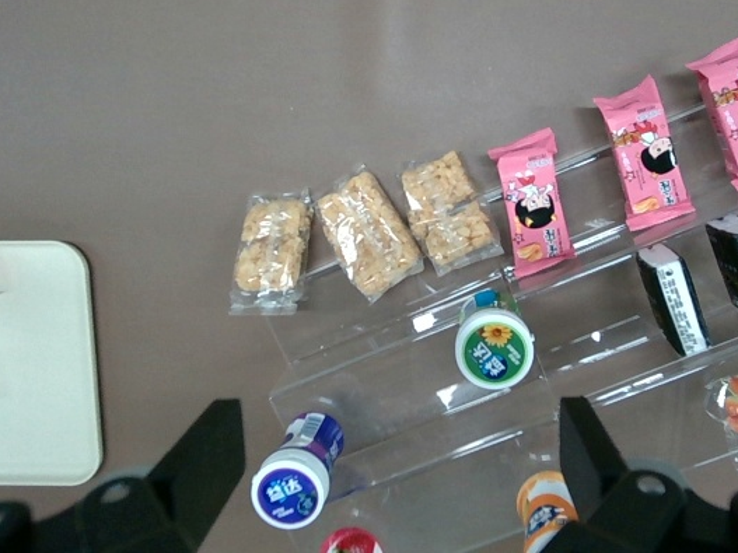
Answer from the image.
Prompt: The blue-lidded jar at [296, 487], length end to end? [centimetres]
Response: Approximately 10 centimetres

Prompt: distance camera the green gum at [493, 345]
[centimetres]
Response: Approximately 38 centimetres

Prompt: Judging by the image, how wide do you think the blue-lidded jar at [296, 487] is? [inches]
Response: Approximately 2 inches

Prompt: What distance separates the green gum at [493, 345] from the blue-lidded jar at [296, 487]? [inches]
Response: Approximately 7 inches

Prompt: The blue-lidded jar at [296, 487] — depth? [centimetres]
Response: Approximately 39 centimetres

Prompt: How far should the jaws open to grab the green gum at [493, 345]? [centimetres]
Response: Approximately 6 centimetres

